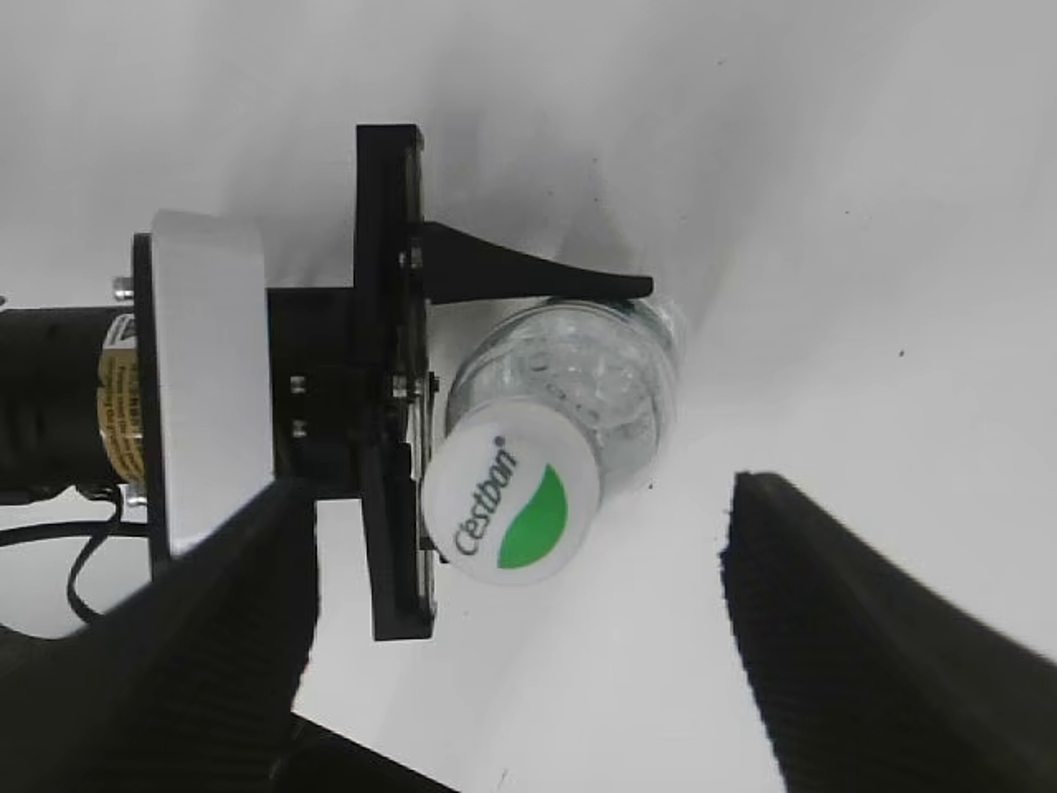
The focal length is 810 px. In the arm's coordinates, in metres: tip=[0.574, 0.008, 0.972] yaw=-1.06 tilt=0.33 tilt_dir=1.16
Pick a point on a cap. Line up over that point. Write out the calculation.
Cap: pixel (499, 498)
Where the gripper would land: (548, 490)
Gap right in the image ≈ -0.008 m
Gap up in the image ≈ -0.001 m
Image right, in the arm's axes = (cos(yaw), sin(yaw)) = (cos(-1.06), sin(-1.06)) = (0.489, -0.872)
Image up, in the arm's axes = (-sin(yaw), cos(yaw)) = (0.872, 0.489)
Move = gap right × image right + gap up × image up = -0.008 × (0.489, -0.872) + (-0.001) × (0.872, 0.489) = (-0.005, 0.006) m
Target = tip + move = (0.574, 0.008) + (-0.005, 0.006) = (0.569, 0.014) m
Distance to move = √((-0.005)² + 0.006²) = 0.008 m
Lined up to begin with (within 0.02 m)? 0.008 < 0.02, so yes
